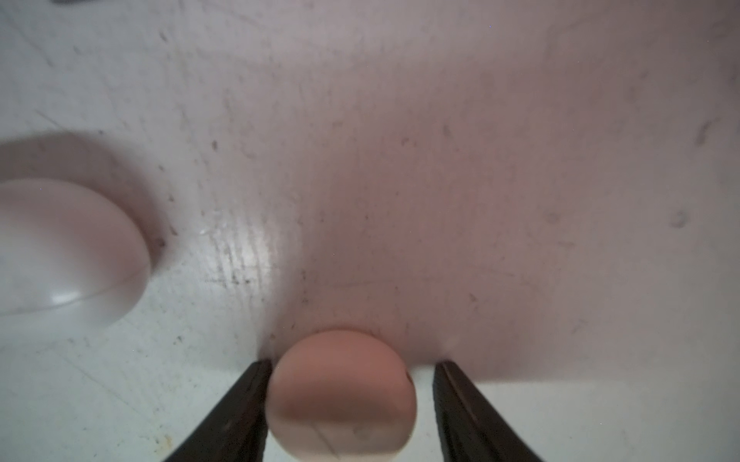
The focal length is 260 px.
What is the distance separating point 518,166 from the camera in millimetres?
68

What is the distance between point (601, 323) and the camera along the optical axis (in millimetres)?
87

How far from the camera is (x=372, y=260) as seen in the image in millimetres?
80

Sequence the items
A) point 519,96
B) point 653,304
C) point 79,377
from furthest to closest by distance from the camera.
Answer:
point 79,377 > point 653,304 > point 519,96

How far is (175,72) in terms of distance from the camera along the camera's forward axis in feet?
0.199

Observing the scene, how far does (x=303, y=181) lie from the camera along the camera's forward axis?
2.79 inches

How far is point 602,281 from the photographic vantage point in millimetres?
81

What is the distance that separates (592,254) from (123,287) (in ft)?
0.434

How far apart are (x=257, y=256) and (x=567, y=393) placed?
0.125 metres

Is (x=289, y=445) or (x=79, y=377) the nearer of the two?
(x=289, y=445)

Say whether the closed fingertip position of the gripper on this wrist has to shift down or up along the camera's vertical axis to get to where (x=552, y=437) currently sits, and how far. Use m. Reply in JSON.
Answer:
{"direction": "down", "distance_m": 0.032}

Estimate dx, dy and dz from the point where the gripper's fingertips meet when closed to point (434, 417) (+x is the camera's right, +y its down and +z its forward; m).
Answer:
(0.032, 0.022, 0.013)

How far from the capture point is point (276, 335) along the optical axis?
9.3 cm

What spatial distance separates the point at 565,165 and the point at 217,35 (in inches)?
3.53

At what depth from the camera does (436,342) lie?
92mm

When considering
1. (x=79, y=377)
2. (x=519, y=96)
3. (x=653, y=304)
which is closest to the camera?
(x=519, y=96)

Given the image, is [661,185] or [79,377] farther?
[79,377]

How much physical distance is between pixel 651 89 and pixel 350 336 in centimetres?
9.8

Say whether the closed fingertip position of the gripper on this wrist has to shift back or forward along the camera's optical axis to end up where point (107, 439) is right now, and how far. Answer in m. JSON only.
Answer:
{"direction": "forward", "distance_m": 0.025}

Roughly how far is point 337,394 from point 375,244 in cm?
4.2

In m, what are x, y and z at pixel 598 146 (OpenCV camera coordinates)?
(0.061, -0.020, 0.066)

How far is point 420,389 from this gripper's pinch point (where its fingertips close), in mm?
26

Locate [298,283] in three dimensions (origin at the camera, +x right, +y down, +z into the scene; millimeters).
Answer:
(-19, 16, 84)

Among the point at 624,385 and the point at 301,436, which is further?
the point at 624,385

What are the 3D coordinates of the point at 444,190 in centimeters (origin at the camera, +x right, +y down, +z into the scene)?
(2.4, -1.0, 7.1)

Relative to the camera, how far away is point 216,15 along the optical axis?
5.6 cm

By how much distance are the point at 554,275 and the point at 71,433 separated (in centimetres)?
20.9
